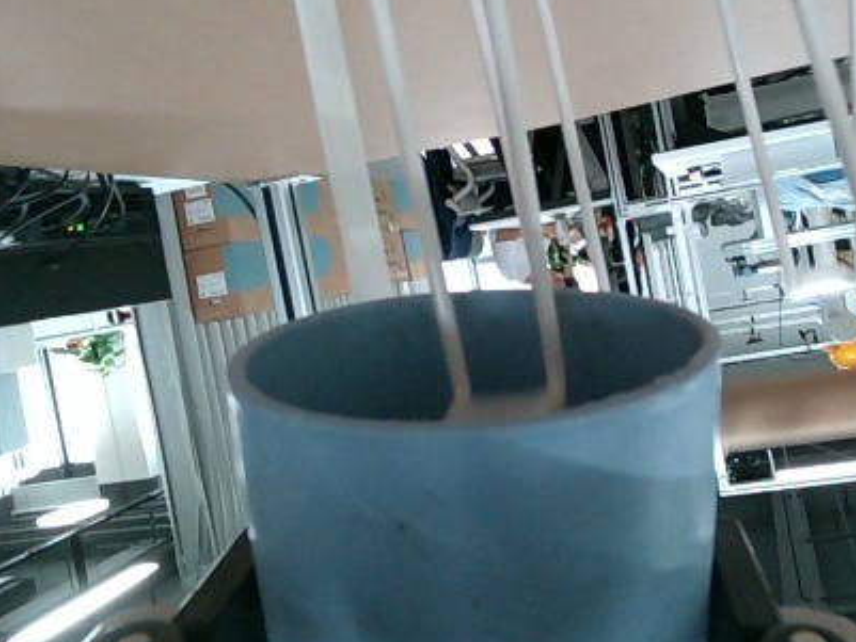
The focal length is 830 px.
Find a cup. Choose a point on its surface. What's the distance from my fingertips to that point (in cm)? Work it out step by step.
Where the fingertips would meet: at (494, 577), depth ≈ 16.4 cm
Cup: at (485, 581), depth ≈ 9.0 cm
Ahead = object depth - fingertip depth = 9.0 - 16.4 = -7.4 cm
Right of the fingertips ≈ 0.4 cm
Down from the fingertips ≈ -2.8 cm
Total distance = √(ahead² + right² + down²) = √((-7.4)² + 0.4² + (-2.8)²) = 7.9 cm
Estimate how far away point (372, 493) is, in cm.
8.9
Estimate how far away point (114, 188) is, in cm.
76.5
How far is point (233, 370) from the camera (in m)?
0.11
